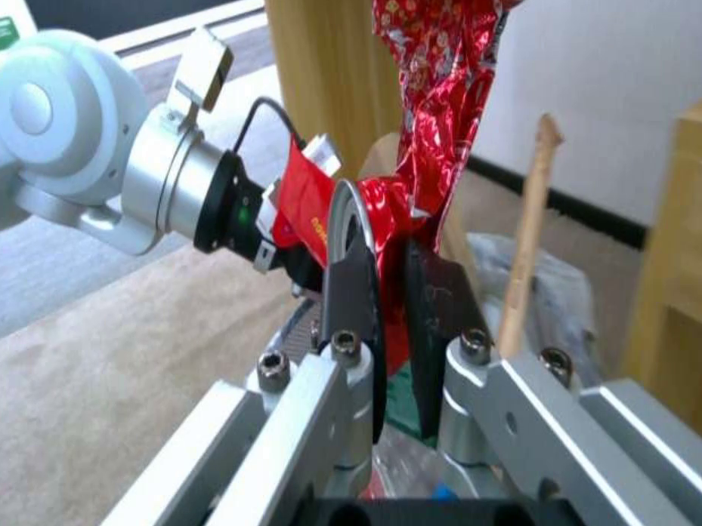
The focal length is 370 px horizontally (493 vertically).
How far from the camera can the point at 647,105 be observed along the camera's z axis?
2.699ft

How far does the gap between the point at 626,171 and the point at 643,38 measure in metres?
0.237

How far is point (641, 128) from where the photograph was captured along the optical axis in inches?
33.42

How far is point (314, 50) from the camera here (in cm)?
79.3

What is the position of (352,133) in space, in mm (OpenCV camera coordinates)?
(4, -243, 913)

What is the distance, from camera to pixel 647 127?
83.7cm

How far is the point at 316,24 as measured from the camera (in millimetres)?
776

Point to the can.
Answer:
(437, 93)

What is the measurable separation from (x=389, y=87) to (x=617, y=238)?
68.7 cm

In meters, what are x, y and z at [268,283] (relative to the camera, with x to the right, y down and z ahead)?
(-0.266, 0.049, 1.194)

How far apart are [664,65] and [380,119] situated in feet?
2.046

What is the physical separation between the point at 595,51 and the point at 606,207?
1.013 ft

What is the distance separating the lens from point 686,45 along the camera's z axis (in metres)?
0.732

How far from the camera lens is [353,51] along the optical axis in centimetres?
84.5

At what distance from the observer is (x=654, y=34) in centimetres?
77.0
